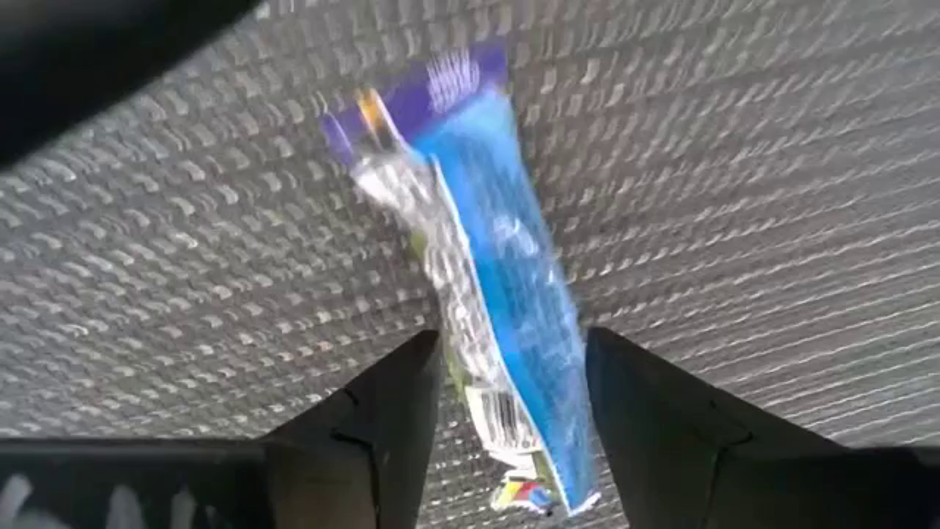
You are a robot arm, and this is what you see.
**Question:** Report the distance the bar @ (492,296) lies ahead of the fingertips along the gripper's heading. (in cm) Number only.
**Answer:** 1.0

